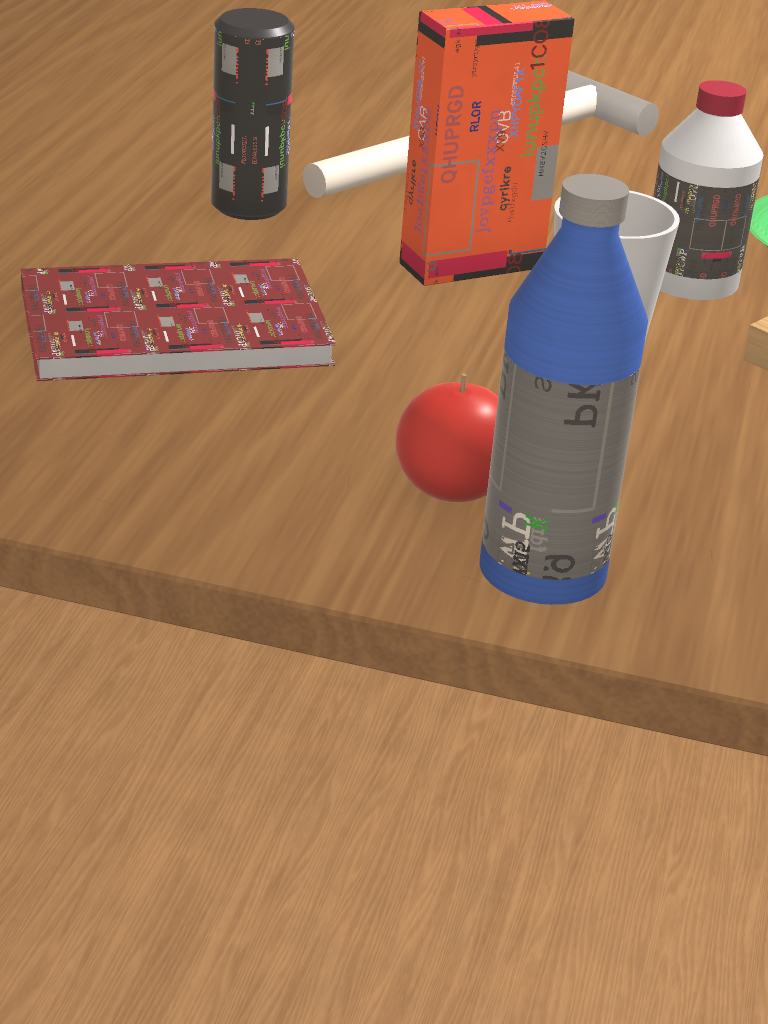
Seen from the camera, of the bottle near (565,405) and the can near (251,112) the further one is the can.
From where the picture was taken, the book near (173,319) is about 1112 millimeters away.
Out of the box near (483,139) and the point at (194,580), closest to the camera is the point at (194,580).
